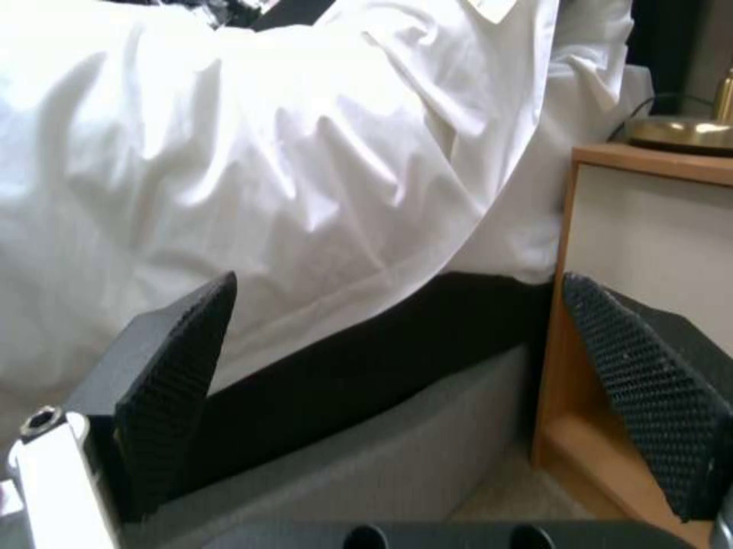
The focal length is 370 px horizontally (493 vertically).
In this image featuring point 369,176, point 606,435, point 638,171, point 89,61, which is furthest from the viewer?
point 606,435

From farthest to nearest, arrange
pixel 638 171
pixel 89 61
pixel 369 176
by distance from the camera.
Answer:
pixel 638 171, pixel 369 176, pixel 89 61

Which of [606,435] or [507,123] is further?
[606,435]

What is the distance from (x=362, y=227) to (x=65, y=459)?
0.307 metres

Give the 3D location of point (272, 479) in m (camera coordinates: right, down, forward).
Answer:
(-0.122, 0.191, 0.461)

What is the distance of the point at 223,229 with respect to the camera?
11.98 inches

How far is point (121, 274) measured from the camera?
0.278 metres

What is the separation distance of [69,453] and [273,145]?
0.276 metres

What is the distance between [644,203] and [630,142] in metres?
0.119

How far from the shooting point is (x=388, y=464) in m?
0.556

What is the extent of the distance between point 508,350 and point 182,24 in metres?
0.610

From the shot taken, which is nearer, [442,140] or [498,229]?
[442,140]

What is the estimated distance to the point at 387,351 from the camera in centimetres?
50.4

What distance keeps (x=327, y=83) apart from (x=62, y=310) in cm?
25.1

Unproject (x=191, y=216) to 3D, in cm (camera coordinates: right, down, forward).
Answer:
(-14.2, -3.6, 29.2)

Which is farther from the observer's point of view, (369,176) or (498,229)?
(498,229)

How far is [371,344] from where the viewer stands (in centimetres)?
48.2

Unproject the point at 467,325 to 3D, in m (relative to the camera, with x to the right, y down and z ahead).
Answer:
(0.152, 0.057, 0.581)

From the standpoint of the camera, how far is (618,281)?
53.0 centimetres

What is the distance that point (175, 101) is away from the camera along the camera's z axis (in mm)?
283

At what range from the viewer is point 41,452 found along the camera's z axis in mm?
63

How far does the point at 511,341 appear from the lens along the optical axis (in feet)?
2.179

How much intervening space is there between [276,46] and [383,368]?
328mm
